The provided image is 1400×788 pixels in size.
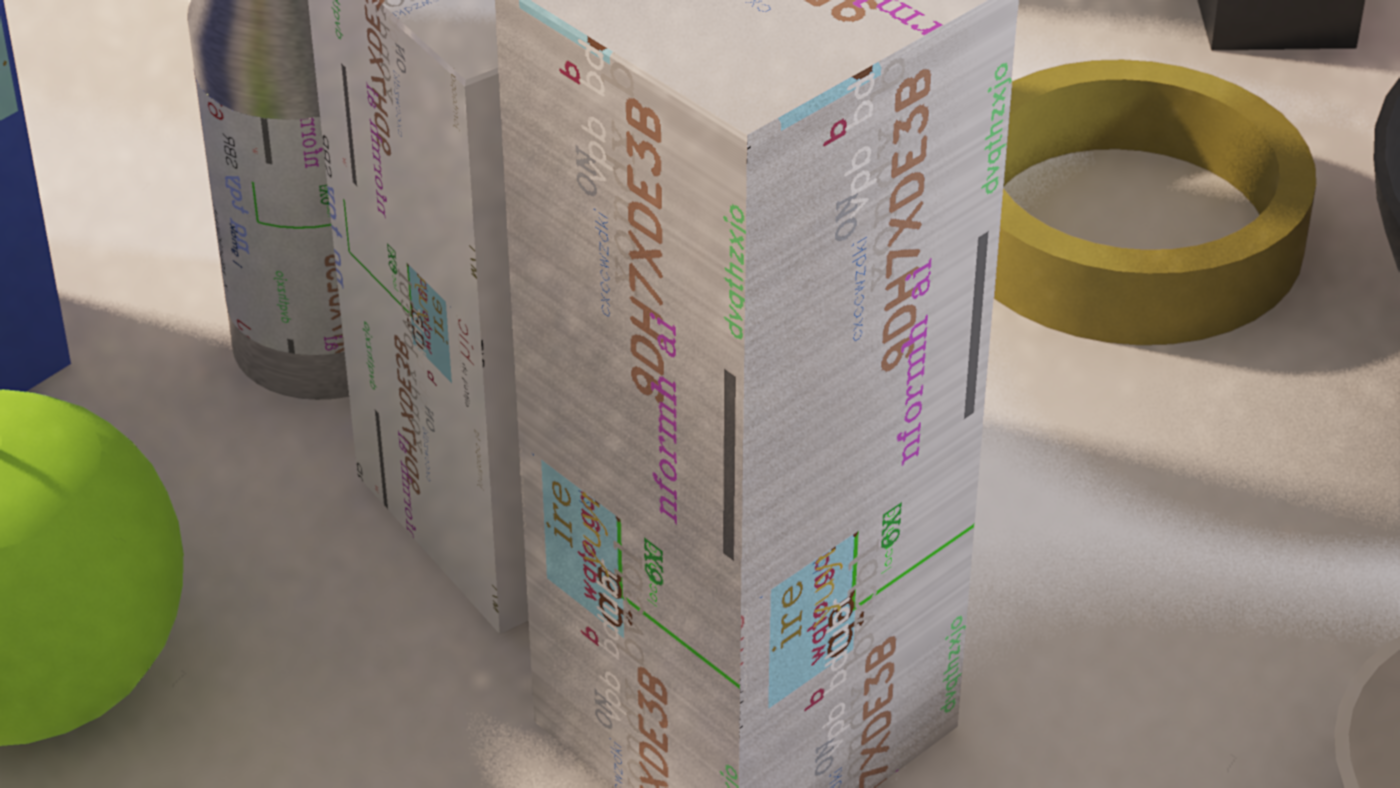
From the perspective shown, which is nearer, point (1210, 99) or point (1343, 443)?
point (1343, 443)

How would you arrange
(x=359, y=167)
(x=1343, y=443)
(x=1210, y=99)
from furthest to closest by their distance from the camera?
(x=1210, y=99)
(x=1343, y=443)
(x=359, y=167)

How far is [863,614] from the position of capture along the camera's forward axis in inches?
23.90

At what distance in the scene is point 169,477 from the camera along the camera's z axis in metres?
0.73

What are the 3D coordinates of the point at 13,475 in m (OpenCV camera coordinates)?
(-0.145, 0.017, 0.621)

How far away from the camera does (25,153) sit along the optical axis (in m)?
0.71

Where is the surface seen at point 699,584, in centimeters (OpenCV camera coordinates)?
(0.0, 3.7, 58.0)

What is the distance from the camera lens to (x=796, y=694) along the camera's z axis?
604 millimetres

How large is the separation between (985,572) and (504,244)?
157 millimetres

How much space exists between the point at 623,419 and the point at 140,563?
0.408 ft

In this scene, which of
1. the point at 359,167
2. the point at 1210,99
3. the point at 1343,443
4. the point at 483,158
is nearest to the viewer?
the point at 483,158

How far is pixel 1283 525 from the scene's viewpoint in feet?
2.34

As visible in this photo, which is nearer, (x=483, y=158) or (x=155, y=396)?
(x=483, y=158)

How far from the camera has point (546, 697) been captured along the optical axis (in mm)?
654

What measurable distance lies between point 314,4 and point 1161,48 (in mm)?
321

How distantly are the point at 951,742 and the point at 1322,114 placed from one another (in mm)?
269

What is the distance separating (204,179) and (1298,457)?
30.8 cm

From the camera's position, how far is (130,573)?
2.061 ft

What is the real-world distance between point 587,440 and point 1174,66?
295 mm

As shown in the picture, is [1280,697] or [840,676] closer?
[840,676]

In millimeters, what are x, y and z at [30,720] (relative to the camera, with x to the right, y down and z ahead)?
(-143, 70, 630)

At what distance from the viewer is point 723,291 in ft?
1.72

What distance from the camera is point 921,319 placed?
0.57 metres
